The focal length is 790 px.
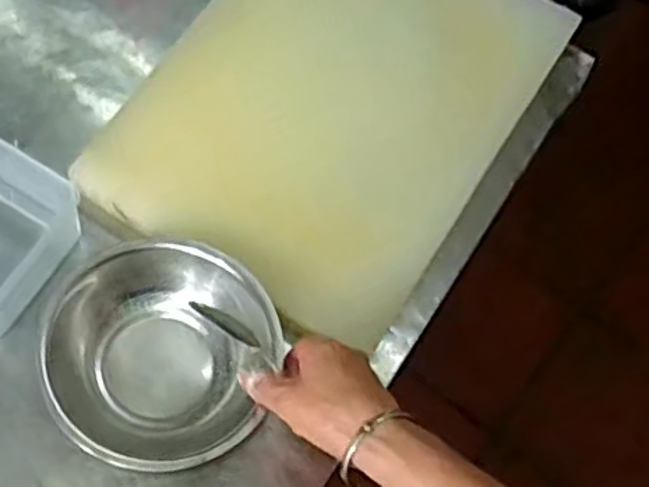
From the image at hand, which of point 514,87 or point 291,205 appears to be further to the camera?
point 514,87

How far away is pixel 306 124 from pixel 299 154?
1.03 inches

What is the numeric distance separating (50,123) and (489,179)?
364 mm

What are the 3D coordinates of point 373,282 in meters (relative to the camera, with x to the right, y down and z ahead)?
(0.034, 0.031, 0.615)

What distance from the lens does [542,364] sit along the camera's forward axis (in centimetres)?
168.2

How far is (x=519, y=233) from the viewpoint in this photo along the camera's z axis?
1728 millimetres

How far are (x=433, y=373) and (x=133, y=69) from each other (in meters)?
0.949

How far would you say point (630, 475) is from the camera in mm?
1560

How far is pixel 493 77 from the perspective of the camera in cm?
69.6

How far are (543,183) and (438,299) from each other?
1.140 meters

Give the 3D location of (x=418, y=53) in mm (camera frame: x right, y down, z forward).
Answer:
(71, -154, 692)

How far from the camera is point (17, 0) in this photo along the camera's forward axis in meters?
0.707

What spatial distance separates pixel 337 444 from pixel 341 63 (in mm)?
336

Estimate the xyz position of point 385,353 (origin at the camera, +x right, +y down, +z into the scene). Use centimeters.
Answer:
(4.3, 8.4, 60.4)

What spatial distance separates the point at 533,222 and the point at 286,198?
1178 mm

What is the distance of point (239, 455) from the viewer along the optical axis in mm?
550

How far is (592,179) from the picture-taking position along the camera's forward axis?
1.704 m

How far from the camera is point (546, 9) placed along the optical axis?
2.415 ft

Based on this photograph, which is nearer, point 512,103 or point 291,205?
point 291,205

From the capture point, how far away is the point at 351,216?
63.6 cm
